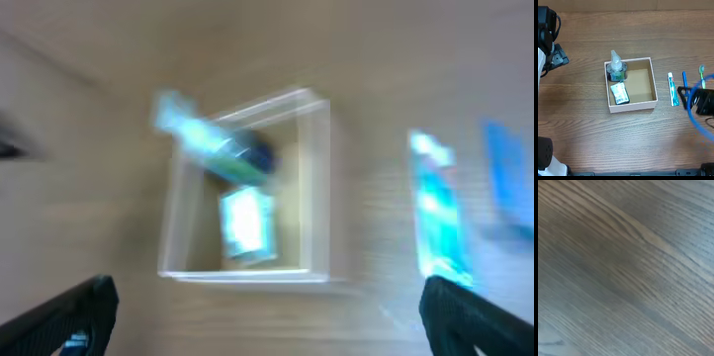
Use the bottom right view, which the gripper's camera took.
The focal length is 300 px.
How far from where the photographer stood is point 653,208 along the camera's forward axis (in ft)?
1.030

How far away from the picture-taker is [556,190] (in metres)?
0.317

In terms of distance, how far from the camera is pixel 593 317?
339mm

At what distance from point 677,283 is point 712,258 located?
43mm

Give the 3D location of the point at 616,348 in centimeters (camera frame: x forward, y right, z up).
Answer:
(34.3, -1.2, -9.0)

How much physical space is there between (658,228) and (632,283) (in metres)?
0.065

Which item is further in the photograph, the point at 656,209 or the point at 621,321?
the point at 621,321

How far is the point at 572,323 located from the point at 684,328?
0.124 meters

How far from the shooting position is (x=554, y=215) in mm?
322

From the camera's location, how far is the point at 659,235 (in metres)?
0.318

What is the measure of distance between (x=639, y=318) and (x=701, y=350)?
2.86 inches

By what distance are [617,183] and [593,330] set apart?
16.6cm

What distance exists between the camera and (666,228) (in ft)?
1.039

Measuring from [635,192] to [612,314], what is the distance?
0.446 feet

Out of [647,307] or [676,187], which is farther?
[647,307]

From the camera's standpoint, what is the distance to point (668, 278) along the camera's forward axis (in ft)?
1.067

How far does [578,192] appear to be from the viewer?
316mm

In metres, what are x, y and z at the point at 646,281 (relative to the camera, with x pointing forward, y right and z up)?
(0.328, 0.020, -0.014)

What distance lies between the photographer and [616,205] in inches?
12.44

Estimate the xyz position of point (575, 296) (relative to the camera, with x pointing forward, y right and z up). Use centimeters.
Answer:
(33.6, -5.8, -3.2)

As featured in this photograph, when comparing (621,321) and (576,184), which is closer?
(576,184)
